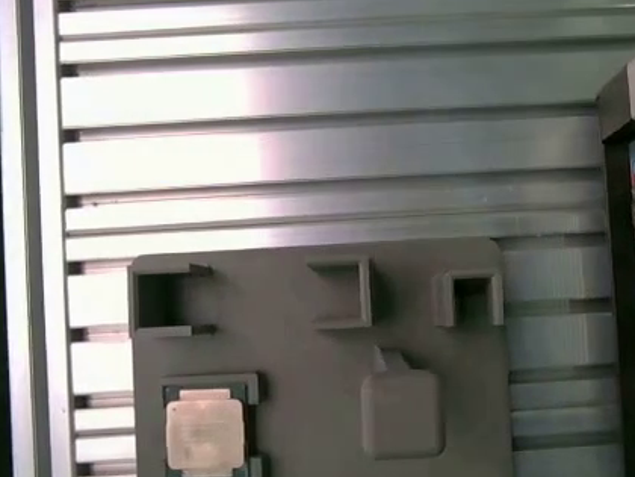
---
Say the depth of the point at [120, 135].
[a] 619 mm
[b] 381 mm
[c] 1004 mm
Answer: [b] 381 mm
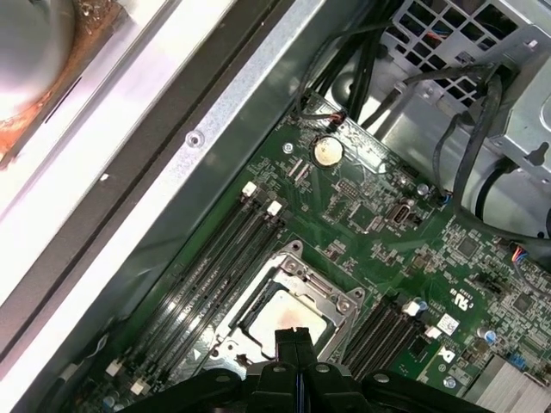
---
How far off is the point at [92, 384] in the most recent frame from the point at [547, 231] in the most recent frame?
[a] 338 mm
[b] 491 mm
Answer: [a] 338 mm
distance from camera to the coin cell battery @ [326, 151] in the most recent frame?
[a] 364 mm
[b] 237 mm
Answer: [b] 237 mm
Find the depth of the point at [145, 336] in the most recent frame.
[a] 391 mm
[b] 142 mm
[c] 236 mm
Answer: [c] 236 mm
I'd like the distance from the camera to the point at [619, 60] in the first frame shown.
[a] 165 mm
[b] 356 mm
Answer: [b] 356 mm
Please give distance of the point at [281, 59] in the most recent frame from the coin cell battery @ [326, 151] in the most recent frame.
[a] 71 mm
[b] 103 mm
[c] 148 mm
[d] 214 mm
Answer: [c] 148 mm
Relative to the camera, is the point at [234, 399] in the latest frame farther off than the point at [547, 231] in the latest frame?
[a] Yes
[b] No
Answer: [b] No
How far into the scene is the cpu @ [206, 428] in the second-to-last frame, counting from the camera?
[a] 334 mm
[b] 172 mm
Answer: [a] 334 mm
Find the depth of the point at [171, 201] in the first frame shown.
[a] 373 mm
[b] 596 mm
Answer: [a] 373 mm
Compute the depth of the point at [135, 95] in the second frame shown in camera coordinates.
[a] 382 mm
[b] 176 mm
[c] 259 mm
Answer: [c] 259 mm
